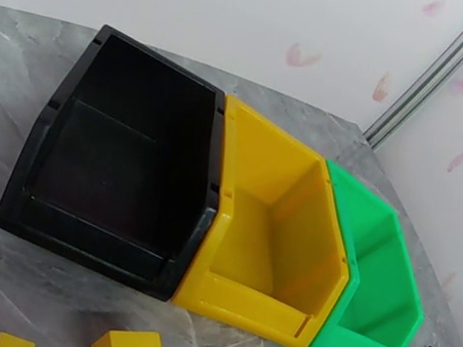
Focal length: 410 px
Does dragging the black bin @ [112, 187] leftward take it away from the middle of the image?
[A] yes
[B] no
A

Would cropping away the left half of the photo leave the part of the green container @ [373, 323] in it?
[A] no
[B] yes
B

